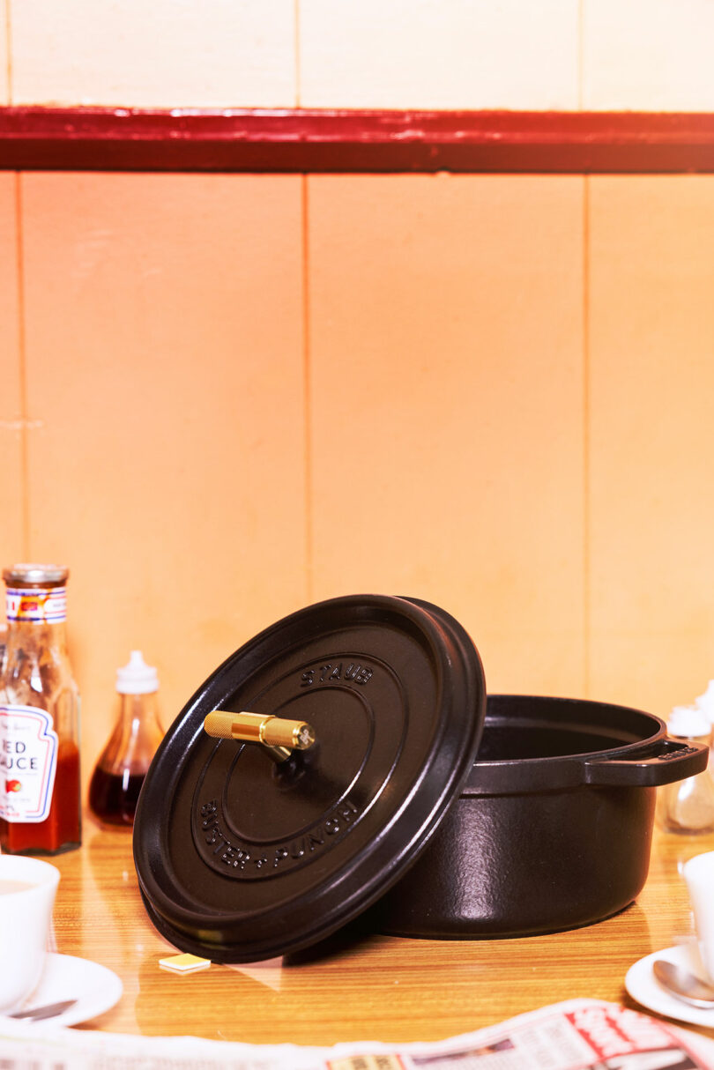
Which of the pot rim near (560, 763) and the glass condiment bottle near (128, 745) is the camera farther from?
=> The glass condiment bottle
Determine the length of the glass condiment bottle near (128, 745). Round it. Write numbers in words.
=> Fourteen centimetres
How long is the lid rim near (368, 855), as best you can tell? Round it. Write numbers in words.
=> Twenty-five centimetres
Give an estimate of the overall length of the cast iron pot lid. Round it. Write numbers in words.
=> Twenty-seven centimetres
